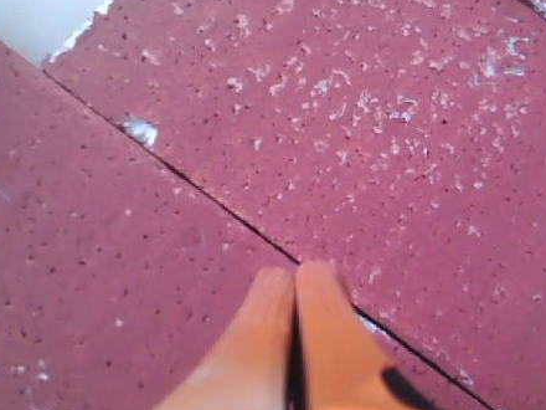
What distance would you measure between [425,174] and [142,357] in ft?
0.351

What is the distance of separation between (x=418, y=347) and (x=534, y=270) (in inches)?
1.80

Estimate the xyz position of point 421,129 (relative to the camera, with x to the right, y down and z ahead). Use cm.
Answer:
(5.0, -2.5, 20.3)

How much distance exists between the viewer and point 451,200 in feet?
0.662

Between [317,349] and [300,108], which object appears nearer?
[317,349]

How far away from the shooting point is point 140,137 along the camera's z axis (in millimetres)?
201

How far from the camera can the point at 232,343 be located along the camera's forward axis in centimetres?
8.9

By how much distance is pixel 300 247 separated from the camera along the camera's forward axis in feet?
0.654

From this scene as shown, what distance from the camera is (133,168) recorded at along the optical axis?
0.656ft

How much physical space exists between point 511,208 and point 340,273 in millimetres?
61

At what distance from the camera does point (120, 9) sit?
204 mm

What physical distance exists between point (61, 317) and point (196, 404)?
13.6 centimetres

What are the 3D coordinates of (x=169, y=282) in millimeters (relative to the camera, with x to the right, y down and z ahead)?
(-33, 24, 198)

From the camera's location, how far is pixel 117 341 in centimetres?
19.7

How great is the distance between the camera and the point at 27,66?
0.201 metres

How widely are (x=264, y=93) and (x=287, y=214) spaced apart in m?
0.041

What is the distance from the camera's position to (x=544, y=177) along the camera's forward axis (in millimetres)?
203

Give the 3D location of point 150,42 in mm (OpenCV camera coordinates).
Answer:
(-41, -54, 204)

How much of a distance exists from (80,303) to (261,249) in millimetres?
58

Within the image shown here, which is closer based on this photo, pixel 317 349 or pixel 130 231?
pixel 317 349
